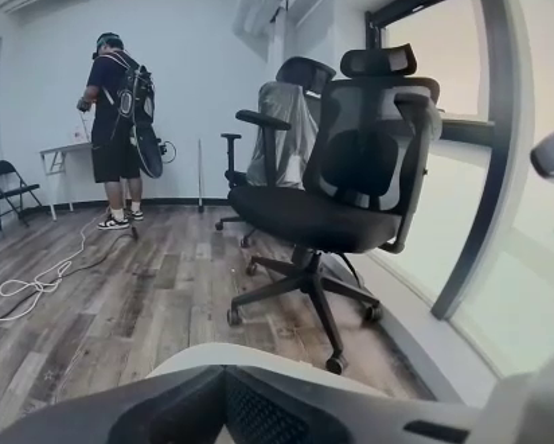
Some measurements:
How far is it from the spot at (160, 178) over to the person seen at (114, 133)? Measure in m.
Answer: About 0.93 m.
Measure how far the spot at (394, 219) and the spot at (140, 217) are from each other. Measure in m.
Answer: About 1.86 m.
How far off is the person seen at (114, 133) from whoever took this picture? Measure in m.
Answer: About 1.14 m.
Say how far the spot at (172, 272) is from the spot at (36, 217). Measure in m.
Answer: About 2.30 m.
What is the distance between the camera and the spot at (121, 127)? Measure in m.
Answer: About 1.15 m.
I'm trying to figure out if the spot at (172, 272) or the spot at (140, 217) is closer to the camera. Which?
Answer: The spot at (172, 272).
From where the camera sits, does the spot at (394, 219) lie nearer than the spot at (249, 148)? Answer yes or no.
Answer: Yes.
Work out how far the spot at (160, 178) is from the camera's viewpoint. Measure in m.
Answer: About 2.04 m.
